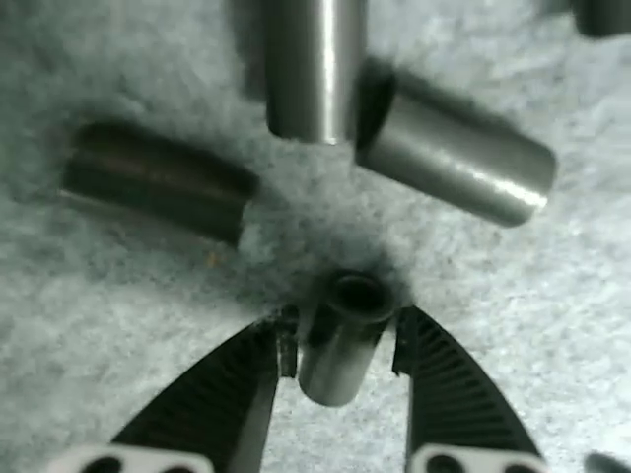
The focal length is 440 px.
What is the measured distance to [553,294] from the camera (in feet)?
0.370

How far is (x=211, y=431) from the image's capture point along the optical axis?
0.082 meters

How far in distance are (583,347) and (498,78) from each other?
84mm

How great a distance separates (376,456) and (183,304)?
0.093 m

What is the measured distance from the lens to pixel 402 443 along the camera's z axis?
156 millimetres

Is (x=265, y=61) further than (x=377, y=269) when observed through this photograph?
No

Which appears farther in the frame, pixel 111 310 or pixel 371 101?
pixel 111 310

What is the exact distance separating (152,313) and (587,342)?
12.0 centimetres

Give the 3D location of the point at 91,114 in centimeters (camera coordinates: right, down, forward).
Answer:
(-4.7, -2.4, 8.9)

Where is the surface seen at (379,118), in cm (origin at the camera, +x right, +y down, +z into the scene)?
(0.9, -2.1, 7.7)

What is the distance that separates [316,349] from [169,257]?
0.140 feet

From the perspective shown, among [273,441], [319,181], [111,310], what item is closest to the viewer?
[319,181]

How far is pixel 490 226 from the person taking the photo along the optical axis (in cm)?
10.1

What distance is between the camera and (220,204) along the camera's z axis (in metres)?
0.084

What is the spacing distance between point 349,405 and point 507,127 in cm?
9.8

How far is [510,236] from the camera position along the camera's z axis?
103mm

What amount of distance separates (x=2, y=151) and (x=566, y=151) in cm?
11.7

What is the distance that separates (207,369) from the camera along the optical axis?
9.7 centimetres

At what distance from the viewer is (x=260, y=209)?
0.331 ft

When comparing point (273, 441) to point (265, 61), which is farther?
point (273, 441)

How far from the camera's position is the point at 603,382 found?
0.135 m

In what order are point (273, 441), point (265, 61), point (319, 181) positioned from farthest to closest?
point (273, 441) > point (319, 181) > point (265, 61)

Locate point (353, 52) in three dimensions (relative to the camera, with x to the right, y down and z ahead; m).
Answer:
(0.004, -0.028, 0.069)
